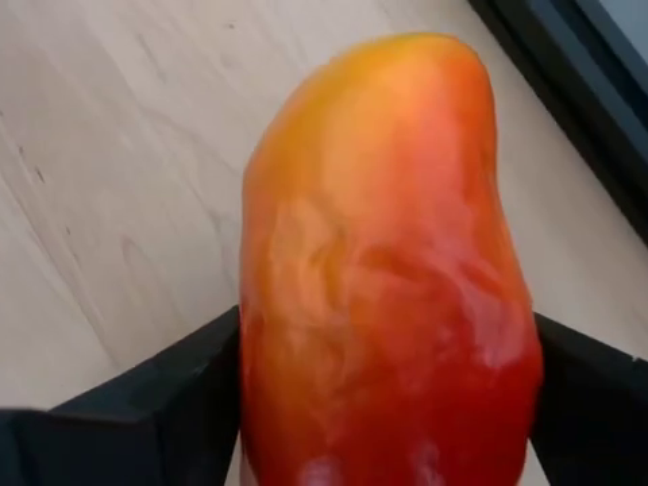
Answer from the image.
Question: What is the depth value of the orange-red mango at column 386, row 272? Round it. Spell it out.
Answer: Seven centimetres

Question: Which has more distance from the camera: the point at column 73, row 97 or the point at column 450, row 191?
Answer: The point at column 73, row 97

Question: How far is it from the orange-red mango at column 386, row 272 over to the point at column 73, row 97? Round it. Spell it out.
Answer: Twelve centimetres

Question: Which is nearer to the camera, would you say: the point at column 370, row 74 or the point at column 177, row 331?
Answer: The point at column 370, row 74

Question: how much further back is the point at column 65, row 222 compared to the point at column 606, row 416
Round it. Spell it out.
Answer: Seven centimetres

